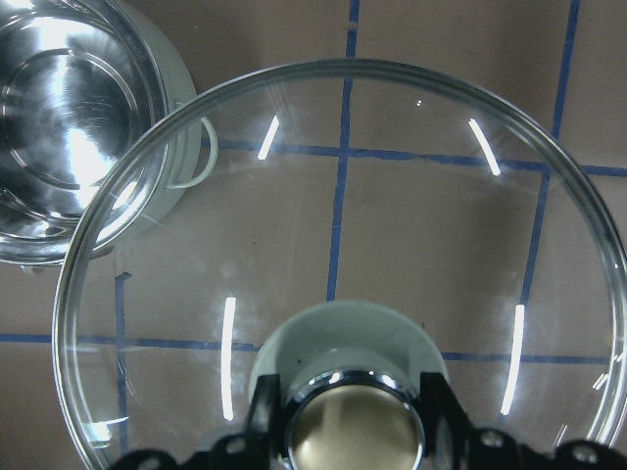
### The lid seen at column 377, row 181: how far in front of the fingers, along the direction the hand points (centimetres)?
36.5 cm

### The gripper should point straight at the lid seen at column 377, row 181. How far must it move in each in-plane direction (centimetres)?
right by 5.7 cm; up by 7.8 cm

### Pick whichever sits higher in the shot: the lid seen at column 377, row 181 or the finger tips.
the lid seen at column 377, row 181

